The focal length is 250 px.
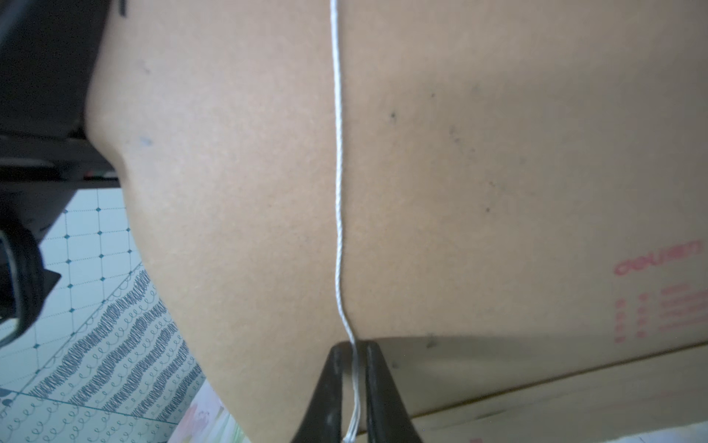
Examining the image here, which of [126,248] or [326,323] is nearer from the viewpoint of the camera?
[326,323]

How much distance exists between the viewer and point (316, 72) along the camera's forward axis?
6.7 cm

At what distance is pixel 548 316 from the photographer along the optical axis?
8.6 cm

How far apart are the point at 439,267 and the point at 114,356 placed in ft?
2.204

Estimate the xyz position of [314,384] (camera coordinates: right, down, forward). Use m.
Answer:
(-0.015, 0.065, 0.103)

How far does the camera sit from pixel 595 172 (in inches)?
2.81

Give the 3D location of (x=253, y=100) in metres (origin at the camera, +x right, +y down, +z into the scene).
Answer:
(-0.027, -0.030, 0.069)

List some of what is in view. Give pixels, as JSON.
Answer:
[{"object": "string", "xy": [338, 192]}]

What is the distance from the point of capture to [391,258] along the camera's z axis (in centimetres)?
8.1

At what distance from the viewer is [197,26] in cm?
6.5

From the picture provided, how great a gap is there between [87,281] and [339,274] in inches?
23.47

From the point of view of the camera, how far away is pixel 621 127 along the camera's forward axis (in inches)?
2.73

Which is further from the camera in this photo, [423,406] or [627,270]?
[423,406]

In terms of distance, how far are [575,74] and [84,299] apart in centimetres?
67.6

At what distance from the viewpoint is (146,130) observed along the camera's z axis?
72 mm

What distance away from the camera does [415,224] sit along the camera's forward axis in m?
0.078

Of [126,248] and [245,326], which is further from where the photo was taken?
[126,248]

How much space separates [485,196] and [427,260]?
25 mm
